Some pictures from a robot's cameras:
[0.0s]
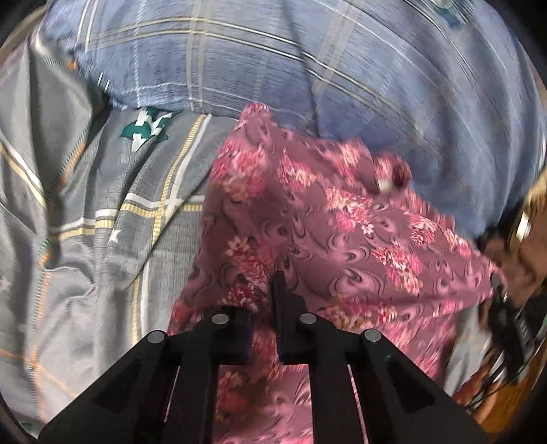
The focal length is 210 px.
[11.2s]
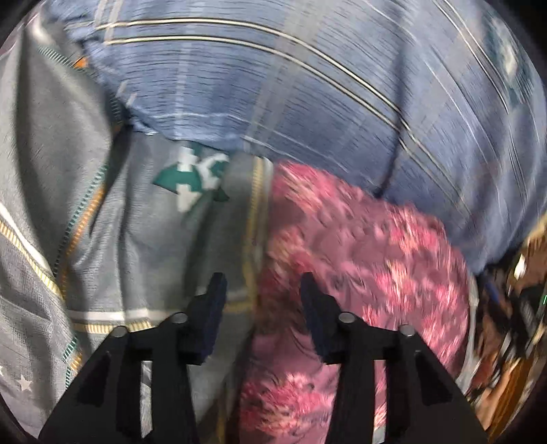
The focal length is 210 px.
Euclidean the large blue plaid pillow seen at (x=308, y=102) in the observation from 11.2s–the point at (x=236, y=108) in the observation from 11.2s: 5.7 cm
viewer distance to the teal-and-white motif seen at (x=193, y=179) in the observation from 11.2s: 17.6 cm
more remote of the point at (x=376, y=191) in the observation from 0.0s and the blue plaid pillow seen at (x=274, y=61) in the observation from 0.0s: The point at (x=376, y=191) in the observation from 0.0s
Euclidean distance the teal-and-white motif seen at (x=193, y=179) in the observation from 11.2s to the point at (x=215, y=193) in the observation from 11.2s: 2.4 cm
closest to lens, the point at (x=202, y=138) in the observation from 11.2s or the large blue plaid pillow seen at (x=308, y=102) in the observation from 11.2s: The large blue plaid pillow seen at (x=308, y=102) in the observation from 11.2s
